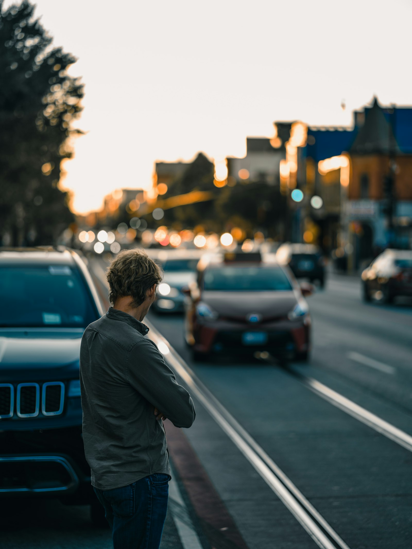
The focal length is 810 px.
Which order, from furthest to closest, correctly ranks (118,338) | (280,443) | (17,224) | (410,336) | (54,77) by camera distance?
(17,224) > (54,77) > (410,336) > (280,443) > (118,338)

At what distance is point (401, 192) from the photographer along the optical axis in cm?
5512

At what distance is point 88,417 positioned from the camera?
3045mm

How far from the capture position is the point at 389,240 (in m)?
39.9

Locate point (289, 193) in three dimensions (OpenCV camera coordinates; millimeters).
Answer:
(7197, -7008, 69438)

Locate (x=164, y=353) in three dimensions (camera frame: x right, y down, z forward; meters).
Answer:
(-0.67, 1.29, 13.14)

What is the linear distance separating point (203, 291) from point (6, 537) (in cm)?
793

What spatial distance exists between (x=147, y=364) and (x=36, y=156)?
3102cm

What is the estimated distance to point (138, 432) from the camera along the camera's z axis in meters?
2.94

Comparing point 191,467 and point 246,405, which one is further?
point 246,405

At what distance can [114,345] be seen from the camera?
2908mm

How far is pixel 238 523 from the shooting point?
16.9 feet

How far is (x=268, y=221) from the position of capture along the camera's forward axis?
78.9m

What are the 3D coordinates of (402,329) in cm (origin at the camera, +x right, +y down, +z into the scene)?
(411, 116, 1683)

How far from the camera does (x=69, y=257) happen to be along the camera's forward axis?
639cm

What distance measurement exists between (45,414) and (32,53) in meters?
15.4

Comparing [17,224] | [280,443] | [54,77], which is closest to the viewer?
[280,443]

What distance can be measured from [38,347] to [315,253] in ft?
99.3

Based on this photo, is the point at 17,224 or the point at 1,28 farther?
the point at 17,224

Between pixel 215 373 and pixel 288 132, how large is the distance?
6953cm

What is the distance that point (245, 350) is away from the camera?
11.7m

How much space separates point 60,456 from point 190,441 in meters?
3.08
